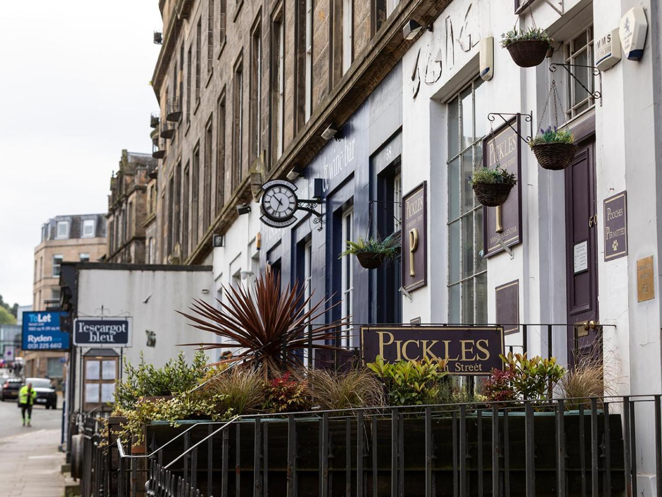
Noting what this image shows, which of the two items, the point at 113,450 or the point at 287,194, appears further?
the point at 287,194

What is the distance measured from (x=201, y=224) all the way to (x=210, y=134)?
2.66 m

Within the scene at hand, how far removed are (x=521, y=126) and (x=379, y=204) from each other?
16.4 feet

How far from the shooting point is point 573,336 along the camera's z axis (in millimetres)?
8993

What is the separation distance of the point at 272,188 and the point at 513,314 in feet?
29.6

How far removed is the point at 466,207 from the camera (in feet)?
37.5

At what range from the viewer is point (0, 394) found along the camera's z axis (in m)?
64.5

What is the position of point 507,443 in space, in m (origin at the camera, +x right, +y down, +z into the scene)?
(1.17, 1.29, 7.16)

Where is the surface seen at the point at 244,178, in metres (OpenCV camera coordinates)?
(-1.86, -1.51, 23.14)

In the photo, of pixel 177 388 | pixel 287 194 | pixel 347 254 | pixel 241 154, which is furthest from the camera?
pixel 241 154

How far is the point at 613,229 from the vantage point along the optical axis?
26.4 feet

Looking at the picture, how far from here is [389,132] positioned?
45.3 feet

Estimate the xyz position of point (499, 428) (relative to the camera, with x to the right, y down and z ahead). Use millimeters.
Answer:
(1182, 1257, 7560)

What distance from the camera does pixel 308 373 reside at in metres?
9.00

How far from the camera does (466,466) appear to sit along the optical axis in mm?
7496

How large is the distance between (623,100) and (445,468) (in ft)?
9.76

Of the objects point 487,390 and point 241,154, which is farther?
point 241,154

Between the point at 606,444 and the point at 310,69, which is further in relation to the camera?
the point at 310,69

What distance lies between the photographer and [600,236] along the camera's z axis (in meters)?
8.25

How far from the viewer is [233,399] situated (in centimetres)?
858

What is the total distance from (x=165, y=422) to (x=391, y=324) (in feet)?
6.32

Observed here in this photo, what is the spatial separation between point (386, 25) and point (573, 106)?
4448 mm

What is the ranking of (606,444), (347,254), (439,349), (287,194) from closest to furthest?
(606,444) → (439,349) → (347,254) → (287,194)
